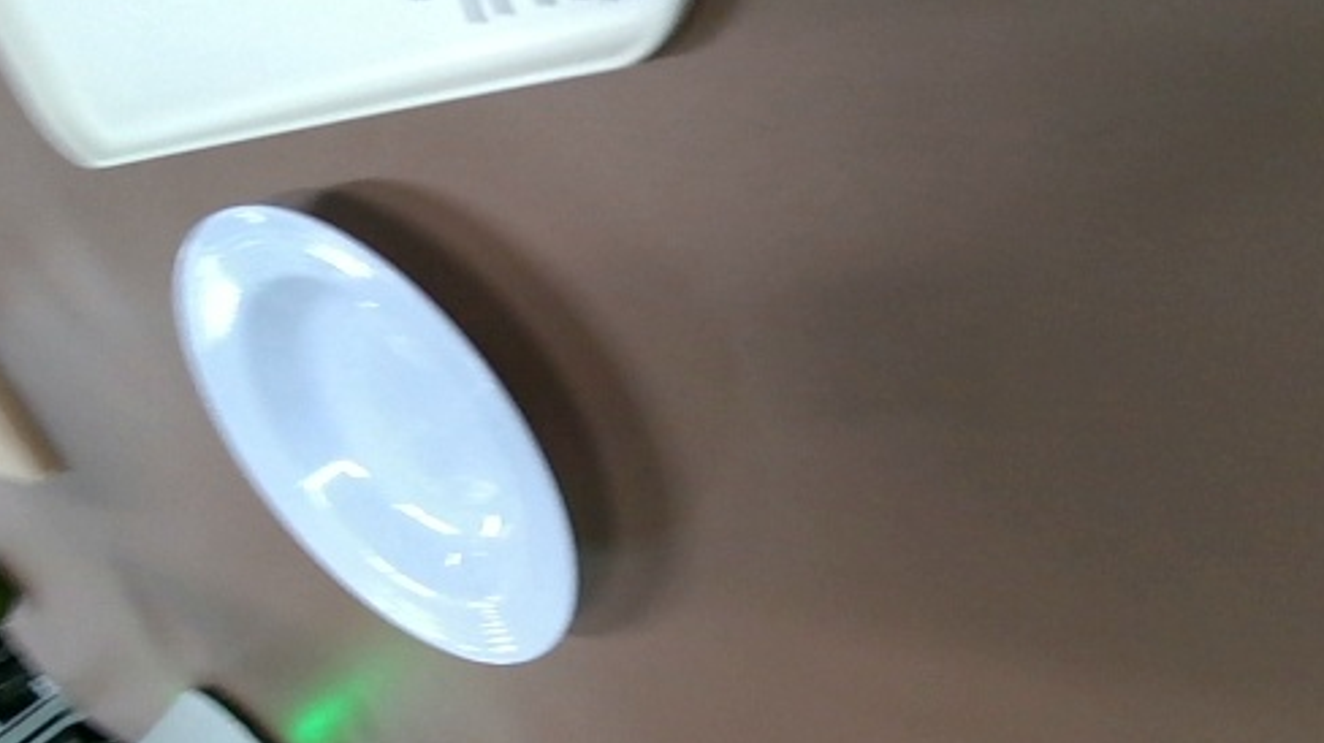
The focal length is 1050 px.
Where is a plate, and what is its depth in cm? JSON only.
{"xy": [354, 405], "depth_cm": 46.6}
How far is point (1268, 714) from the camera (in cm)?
28.7
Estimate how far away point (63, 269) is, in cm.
59.5
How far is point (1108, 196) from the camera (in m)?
0.235
